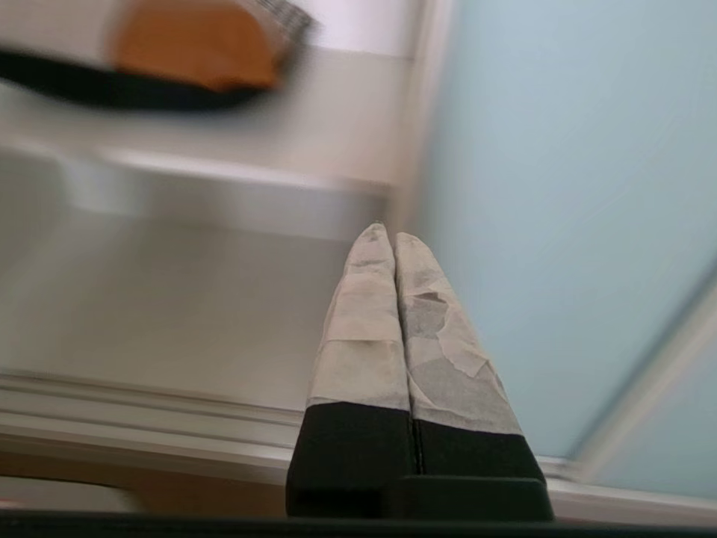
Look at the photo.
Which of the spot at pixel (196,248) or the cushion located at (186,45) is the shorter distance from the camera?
cushion located at (186,45)

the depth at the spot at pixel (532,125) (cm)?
40.9

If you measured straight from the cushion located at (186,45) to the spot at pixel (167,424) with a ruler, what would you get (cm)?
52.0

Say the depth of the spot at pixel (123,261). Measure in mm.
956

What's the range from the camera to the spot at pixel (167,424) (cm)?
70.8

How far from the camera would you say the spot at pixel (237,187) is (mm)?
1001

